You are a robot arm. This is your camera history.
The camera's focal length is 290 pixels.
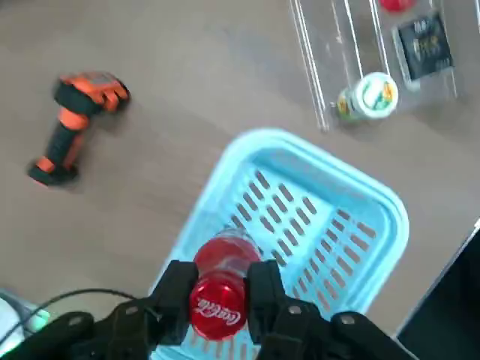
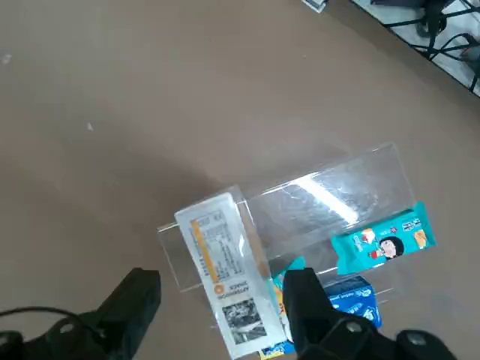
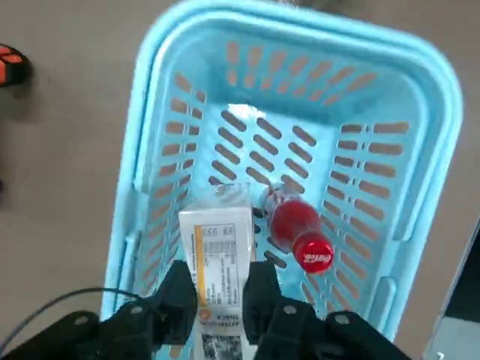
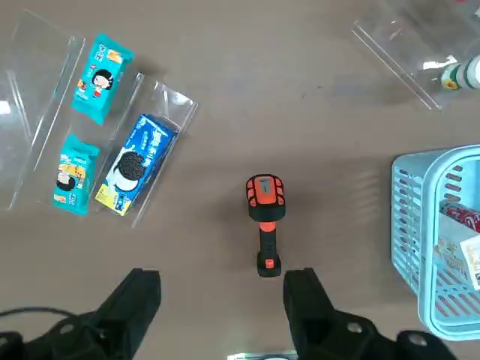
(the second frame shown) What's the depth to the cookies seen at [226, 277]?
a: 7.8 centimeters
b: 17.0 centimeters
b
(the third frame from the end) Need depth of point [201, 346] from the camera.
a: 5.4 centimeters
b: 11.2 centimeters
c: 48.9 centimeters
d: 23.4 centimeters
c
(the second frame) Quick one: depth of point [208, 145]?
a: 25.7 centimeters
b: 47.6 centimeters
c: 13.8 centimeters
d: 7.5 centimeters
b
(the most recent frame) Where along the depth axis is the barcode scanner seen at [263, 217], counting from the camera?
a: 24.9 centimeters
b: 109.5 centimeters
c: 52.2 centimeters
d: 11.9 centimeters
c
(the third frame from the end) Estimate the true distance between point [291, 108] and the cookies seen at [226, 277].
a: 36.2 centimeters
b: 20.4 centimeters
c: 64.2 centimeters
a
